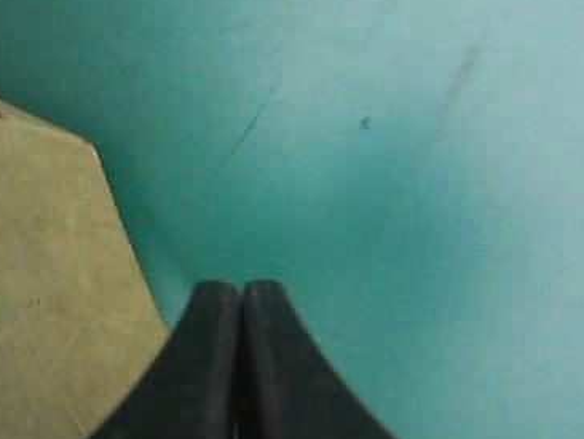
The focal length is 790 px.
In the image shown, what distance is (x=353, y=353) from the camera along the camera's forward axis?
264mm

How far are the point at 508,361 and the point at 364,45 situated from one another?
0.109 m

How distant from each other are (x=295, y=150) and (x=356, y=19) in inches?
1.85

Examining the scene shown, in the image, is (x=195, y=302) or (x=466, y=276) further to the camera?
(x=466, y=276)

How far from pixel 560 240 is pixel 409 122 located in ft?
0.191

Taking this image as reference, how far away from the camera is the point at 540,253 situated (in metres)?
0.255

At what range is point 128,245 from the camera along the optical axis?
0.867 feet

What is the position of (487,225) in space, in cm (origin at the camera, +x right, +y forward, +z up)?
(6.1, 25.5, -0.2)

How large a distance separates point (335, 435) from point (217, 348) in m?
0.022

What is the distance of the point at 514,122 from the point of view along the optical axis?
25.1 cm

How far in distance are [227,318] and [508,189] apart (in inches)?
6.61

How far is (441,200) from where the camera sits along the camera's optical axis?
256 mm

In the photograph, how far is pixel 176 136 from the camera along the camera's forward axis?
26.3cm

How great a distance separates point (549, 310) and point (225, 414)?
190 mm

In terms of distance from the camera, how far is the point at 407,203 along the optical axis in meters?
0.257

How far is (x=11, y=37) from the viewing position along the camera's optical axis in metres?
0.264

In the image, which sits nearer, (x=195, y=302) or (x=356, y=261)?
(x=195, y=302)

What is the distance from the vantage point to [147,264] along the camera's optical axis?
0.268 meters

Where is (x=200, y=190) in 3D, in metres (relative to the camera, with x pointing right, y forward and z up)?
(-0.031, 0.264, 0.010)

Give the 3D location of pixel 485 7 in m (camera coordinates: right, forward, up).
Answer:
(0.061, 0.249, 0.067)

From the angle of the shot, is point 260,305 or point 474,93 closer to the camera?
point 260,305
